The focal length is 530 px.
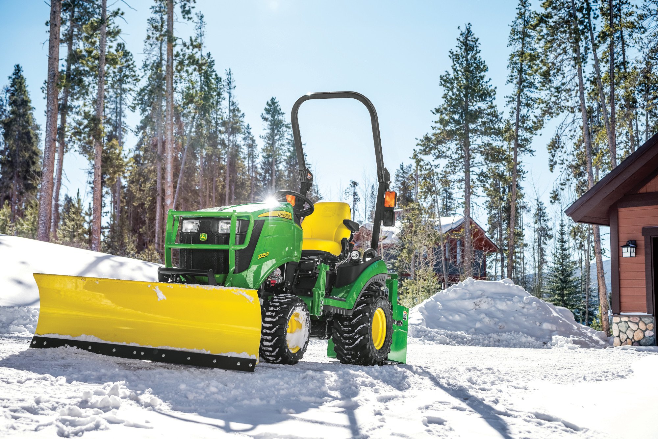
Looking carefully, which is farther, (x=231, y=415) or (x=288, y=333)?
(x=288, y=333)

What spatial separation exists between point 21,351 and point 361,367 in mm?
3355

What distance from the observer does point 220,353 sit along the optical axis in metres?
4.52

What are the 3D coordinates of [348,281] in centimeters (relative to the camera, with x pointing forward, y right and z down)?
(593, 22, 69)

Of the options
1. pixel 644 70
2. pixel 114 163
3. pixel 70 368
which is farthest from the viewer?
pixel 114 163

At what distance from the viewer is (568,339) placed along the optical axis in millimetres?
11734

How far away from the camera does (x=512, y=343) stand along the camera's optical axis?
11797 millimetres

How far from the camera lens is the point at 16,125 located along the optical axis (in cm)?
4625

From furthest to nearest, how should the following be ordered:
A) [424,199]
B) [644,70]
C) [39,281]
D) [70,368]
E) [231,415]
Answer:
[424,199], [644,70], [39,281], [70,368], [231,415]

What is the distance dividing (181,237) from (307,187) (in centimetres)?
192

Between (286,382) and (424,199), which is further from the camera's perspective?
(424,199)

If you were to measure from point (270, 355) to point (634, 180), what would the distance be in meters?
10.5

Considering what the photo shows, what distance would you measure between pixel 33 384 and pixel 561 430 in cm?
365

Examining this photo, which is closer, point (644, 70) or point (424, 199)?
point (644, 70)

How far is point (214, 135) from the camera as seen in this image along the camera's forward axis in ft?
149

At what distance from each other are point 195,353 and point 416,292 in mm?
15188

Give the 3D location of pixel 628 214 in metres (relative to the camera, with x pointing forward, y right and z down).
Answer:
(12.11, 6.87, -0.12)

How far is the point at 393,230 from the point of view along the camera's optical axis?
123 feet

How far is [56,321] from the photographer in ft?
16.8

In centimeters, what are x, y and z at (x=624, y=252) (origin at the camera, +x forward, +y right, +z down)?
(1200, 673, 75)

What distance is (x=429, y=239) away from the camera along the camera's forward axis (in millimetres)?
26625

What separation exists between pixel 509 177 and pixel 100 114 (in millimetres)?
21889

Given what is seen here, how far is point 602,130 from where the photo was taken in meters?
17.8
